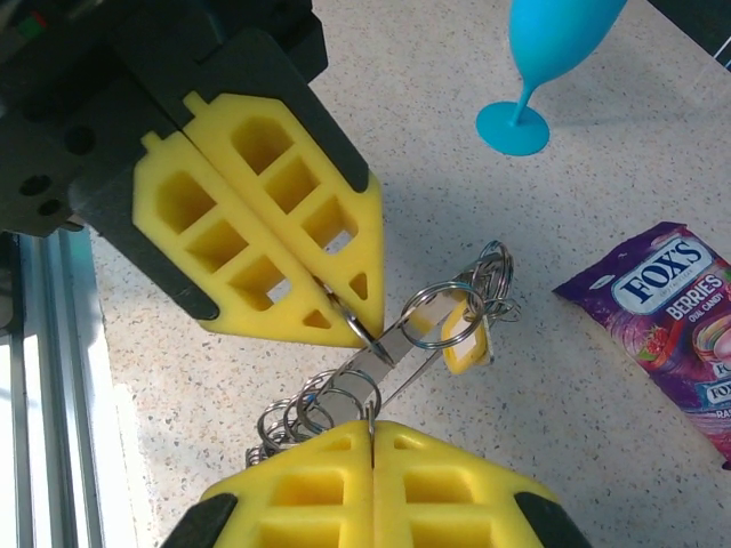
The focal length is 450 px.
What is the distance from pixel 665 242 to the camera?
0.366m

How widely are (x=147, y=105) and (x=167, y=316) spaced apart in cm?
28.0

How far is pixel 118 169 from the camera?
88mm

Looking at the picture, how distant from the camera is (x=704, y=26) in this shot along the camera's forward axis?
532mm

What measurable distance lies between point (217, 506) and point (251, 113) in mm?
71

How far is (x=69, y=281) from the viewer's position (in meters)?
0.361

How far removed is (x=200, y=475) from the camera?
288mm

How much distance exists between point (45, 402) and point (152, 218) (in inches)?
11.83

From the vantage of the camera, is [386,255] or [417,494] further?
[386,255]

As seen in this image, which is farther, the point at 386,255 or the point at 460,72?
the point at 460,72

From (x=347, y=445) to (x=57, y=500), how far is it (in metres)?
0.299

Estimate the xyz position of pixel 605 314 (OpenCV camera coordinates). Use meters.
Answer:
(0.181, 0.027, 0.338)

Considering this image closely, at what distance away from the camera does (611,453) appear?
1.008ft

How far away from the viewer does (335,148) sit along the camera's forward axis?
95 millimetres

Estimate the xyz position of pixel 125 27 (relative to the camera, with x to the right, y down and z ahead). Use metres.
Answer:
(-0.046, -0.048, 0.085)

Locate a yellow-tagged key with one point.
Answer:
(463, 340)

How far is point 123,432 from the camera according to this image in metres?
0.298

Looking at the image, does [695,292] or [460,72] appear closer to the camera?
[695,292]
